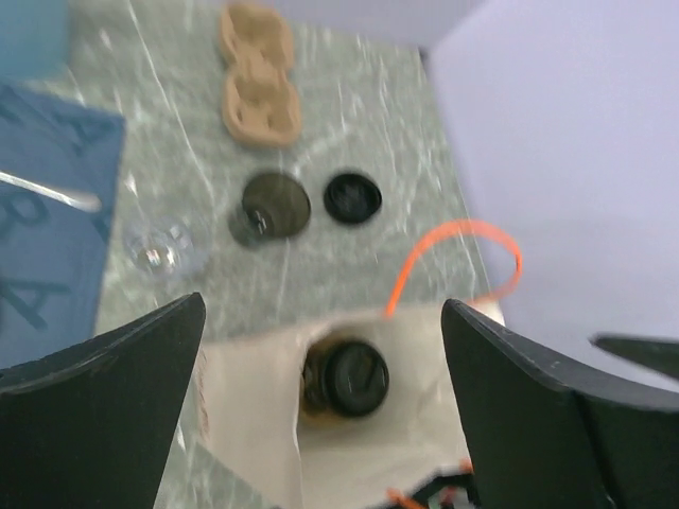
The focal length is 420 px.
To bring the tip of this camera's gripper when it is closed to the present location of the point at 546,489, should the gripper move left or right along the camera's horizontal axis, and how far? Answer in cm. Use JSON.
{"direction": "right", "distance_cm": 4.4}

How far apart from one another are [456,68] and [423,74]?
0.07m

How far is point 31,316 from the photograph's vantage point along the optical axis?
41.0 centimetres

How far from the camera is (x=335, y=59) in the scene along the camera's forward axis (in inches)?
29.01

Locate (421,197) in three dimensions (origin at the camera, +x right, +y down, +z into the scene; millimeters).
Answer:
(155, -110, 769)

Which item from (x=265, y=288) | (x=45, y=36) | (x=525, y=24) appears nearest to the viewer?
(x=45, y=36)

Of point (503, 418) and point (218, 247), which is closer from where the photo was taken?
point (503, 418)

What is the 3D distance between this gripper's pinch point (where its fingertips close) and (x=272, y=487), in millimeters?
211

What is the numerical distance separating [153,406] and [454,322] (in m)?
0.09

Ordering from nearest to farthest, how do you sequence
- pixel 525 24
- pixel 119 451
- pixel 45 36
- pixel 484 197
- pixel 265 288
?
1. pixel 119 451
2. pixel 45 36
3. pixel 265 288
4. pixel 525 24
5. pixel 484 197

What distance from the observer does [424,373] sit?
0.45 m

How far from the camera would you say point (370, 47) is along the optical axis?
31.31 inches

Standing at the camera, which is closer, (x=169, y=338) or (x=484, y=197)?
(x=169, y=338)

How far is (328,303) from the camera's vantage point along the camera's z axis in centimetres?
60.6

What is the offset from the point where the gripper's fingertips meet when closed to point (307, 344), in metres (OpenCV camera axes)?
(-0.016, 0.043, 0.140)

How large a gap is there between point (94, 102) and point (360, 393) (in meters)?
0.47

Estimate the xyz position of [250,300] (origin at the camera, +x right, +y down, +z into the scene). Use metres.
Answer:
(-0.114, 0.057, 0.543)

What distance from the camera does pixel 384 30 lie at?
2.611 ft

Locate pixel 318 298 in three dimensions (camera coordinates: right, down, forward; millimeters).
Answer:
(-28, 59, 599)

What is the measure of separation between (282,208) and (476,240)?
1.484ft

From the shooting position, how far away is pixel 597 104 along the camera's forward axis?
65.5 centimetres

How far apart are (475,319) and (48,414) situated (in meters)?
0.10

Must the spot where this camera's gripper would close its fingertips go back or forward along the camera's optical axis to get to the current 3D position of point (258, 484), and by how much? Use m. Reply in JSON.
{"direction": "forward", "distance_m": 0.162}

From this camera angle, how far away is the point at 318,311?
594 mm

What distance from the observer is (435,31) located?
834mm

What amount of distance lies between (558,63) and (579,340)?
0.48 m
